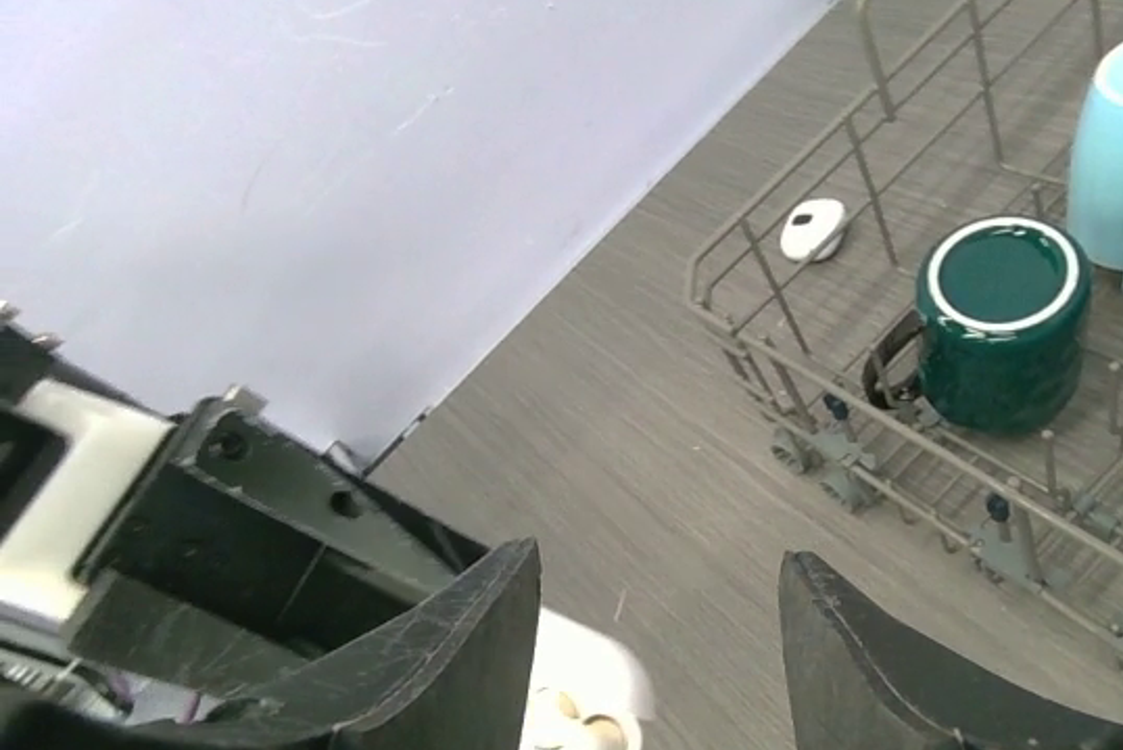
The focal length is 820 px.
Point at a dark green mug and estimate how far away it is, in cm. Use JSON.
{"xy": [994, 326], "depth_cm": 38.5}
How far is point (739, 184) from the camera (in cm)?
71.7
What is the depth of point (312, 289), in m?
0.713
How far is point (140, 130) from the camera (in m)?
0.589
